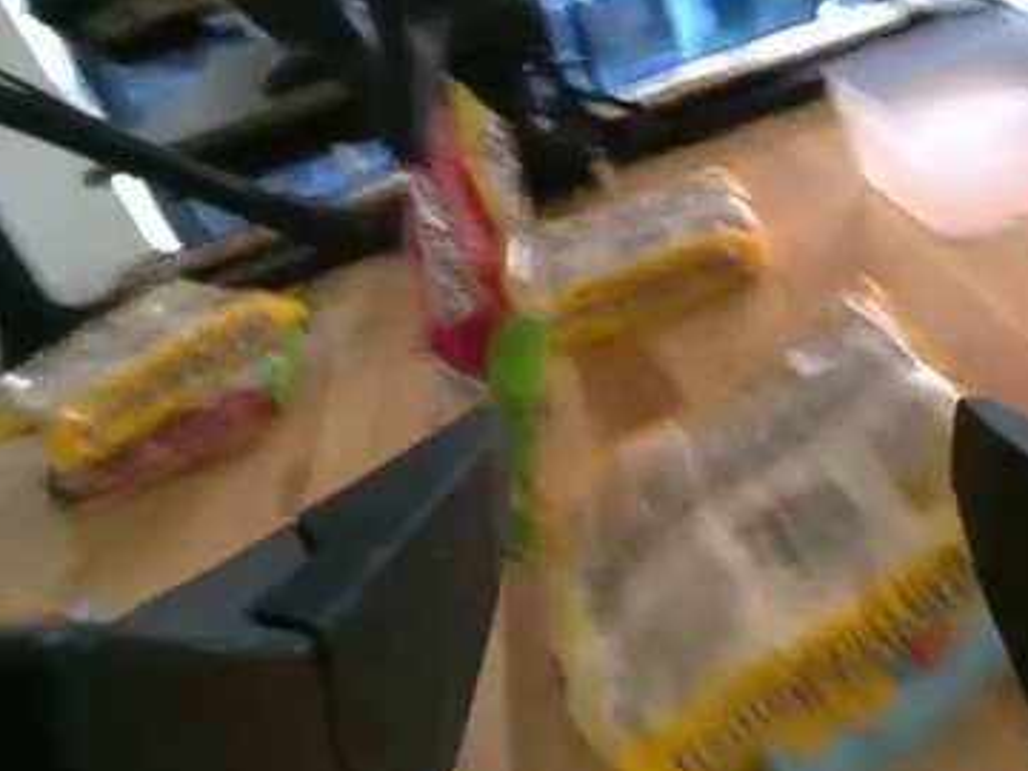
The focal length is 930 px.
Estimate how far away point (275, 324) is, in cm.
49.1
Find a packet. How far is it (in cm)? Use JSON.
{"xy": [761, 572], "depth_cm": 22.6}
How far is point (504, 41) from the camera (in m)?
0.624
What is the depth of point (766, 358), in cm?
41.3
